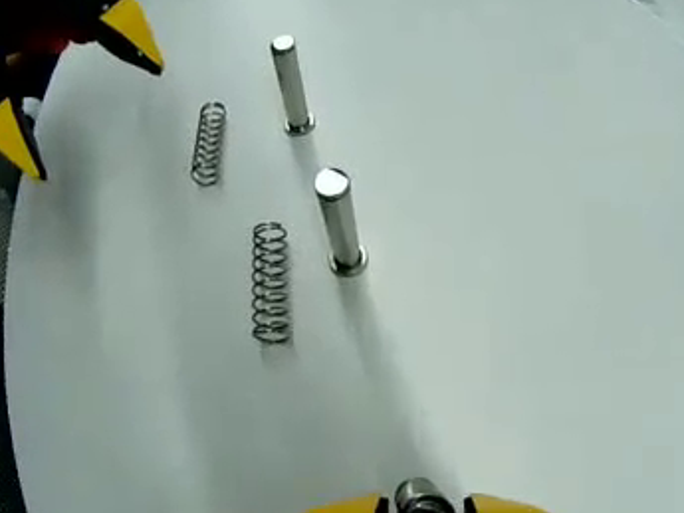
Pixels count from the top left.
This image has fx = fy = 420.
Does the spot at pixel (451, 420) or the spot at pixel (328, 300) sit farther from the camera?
spot at pixel (328, 300)
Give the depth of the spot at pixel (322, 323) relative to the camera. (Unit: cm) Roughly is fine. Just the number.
18
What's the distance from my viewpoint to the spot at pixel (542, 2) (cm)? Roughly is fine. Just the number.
28
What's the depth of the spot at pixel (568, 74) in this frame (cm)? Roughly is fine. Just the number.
23
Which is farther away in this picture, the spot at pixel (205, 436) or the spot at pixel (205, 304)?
spot at pixel (205, 304)
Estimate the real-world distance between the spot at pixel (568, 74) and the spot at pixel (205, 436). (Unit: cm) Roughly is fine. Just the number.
30
